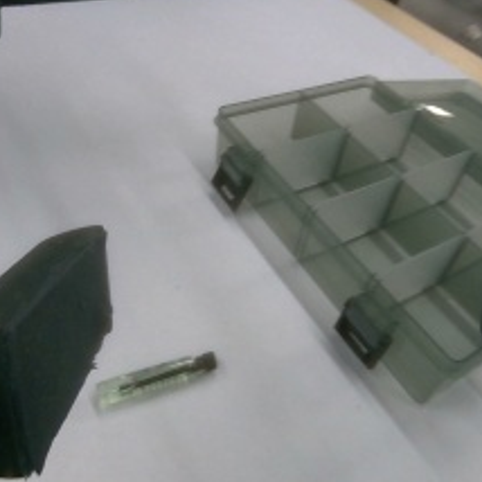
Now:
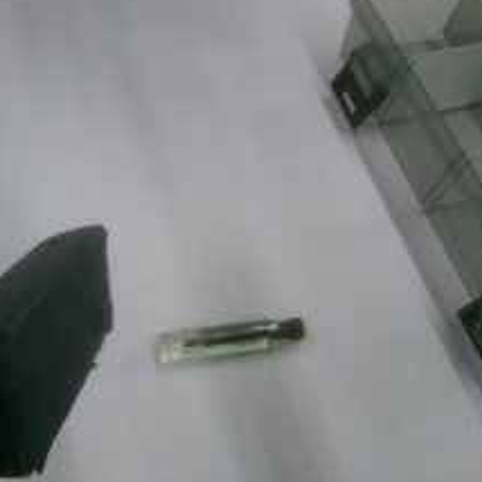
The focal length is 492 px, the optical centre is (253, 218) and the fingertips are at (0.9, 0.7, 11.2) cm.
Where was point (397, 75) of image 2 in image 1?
[256, 165]
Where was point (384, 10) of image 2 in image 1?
[240, 125]
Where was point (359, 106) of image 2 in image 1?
[235, 194]
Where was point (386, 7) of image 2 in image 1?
[242, 123]
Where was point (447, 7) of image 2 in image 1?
[288, 119]
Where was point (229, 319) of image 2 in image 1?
[154, 362]
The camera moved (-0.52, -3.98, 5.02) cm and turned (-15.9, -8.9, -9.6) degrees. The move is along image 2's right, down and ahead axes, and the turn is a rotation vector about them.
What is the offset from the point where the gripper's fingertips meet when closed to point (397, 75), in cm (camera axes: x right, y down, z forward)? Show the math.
Same point in image 1: (256, 165)
Lens distortion: small
Corrected for the turn = (256, 165) rotated by (15.9, 8.9, 9.6) degrees = (358, 25)
Disparity in y = 25 - 75 = -50 px
Pixels from centre = 25 - 218 = -193 px
Depth = (focal length · move down - pixels from centre · move ahead) / disparity = (492 · (-3.98) - (-193) · 5.02) / (-50) = (-1958.16 - (-968.86)) / (-50) = -989.3 / (-50) = 19.8 cm
Right of the camera = (x - centre x) · depth / focal length = (397 - 253) · 19.8 / 492 = 5.8 cm
Down from the camera = (y - centre y) · depth / focal length = (75 - 218) · 19.8 / 492 = -5.8 cm
Offset = (right, down, depth) - fingertips = (5.8, -5.8, 19.8) - (0.9, 0.7, 11.2) = (4.9, -6.5, 8.6) cm
Is that point where the fingertips would close? no
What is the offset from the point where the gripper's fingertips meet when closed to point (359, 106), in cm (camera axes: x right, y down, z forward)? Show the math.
Same point in image 1: (235, 194)
Lens distortion: small
Corrected for the turn = (235, 194) rotated by (15.9, 8.9, 9.6) degrees = (330, 55)
Disparity in y = 55 - 106 = -51 px
Pixels from centre = 55 - 218 = -163 px
Depth = (focal length · move down - pixels from centre · move ahead) / disparity = (492 · (-3.98) - (-163) · 5.02) / (-51) = (-1958.16 - (-818.26)) / (-51) = -1139.9 / (-51) = 22.4 cm
Right of the camera = (x - centre x) · depth / focal length = (359 - 253) · 22.4 / 492 = 4.8 cm
Down from the camera = (y - centre y) · depth / focal length = (106 - 218) · 22.4 / 492 = -5.1 cm
Offset = (right, down, depth) - fingertips = (4.8, -5.1, 22.4) - (0.9, 0.7, 11.2) = (3.9, -5.8, 11.2) cm
Is that point where the fingertips would close? no
